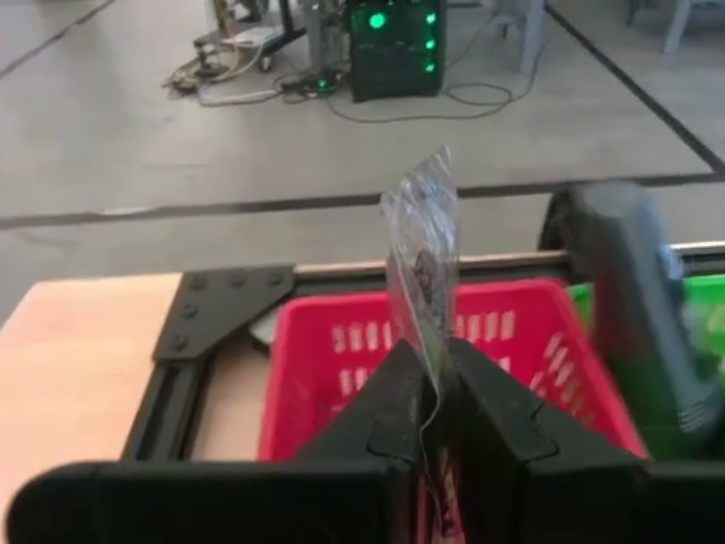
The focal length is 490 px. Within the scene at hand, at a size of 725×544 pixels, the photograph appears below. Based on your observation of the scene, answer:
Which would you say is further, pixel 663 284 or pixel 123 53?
pixel 123 53

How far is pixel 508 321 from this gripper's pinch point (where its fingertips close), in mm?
100

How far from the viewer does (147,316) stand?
274 mm

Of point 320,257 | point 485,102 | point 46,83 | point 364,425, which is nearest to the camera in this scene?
point 364,425

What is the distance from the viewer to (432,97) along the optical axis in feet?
8.70

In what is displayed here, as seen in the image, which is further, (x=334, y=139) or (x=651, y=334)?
(x=334, y=139)

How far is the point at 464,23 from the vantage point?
324.6 cm

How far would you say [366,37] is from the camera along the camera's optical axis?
249.8cm

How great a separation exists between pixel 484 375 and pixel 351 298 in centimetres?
11.4

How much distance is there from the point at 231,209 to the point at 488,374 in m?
1.97

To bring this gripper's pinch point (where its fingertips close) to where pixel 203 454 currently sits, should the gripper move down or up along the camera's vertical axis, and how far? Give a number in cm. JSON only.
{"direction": "down", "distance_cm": 5.6}

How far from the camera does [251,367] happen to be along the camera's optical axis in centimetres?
24.1

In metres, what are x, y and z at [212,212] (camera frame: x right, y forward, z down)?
(-0.585, 1.955, -0.233)

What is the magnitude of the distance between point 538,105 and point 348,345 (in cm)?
263.3

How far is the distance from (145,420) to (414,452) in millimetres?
175

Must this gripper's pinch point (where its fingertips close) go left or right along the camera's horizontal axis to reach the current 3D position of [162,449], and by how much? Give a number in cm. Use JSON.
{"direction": "left", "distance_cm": 9.5}

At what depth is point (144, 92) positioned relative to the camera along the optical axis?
2979 mm

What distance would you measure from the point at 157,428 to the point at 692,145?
252.3 centimetres

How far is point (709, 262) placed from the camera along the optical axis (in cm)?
25.4

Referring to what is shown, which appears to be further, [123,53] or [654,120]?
[123,53]

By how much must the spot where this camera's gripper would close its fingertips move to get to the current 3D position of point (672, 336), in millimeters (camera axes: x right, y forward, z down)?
(80, 38, 0)

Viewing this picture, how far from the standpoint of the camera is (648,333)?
0.15m

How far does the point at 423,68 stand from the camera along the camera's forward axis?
258.9 centimetres

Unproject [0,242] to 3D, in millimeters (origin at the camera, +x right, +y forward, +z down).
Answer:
(-1354, 1905, -110)

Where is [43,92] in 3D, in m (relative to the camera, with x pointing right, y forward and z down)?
(-1.931, 3.070, -1.085)

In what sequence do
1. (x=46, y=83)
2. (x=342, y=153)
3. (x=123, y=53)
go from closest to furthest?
(x=342, y=153), (x=46, y=83), (x=123, y=53)

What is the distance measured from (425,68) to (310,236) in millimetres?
1350
